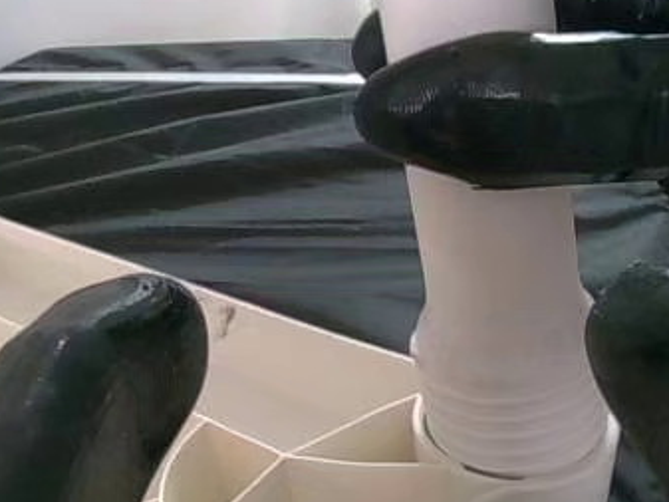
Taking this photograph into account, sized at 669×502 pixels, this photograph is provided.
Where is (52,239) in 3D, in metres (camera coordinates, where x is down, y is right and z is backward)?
(-0.005, -0.122, -0.349)

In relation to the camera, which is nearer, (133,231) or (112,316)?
(112,316)

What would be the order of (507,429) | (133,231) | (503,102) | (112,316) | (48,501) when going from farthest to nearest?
(133,231) > (507,429) > (503,102) > (112,316) > (48,501)

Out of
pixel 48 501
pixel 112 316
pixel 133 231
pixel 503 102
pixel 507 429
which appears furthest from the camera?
pixel 133 231

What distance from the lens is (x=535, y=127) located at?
14.1 cm

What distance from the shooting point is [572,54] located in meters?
0.14

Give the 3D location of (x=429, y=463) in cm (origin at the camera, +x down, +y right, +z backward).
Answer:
(5.7, 2.6, -21.5)

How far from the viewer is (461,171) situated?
15.0 cm

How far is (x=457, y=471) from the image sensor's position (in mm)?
208

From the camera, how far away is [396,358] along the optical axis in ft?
0.81

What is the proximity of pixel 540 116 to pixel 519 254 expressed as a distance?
0.160 feet

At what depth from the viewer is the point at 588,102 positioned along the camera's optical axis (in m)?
0.14

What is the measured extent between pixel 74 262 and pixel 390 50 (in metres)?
0.21

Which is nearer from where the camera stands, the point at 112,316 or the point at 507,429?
the point at 112,316

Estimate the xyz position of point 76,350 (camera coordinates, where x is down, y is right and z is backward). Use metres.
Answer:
(0.009, -0.024, -0.074)

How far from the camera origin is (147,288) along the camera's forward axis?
0.09 m

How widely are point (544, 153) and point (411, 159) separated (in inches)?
0.97

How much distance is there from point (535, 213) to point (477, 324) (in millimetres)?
32

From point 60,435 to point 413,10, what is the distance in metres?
0.13

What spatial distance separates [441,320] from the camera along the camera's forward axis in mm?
201

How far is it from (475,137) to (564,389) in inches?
3.35

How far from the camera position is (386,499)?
0.21m
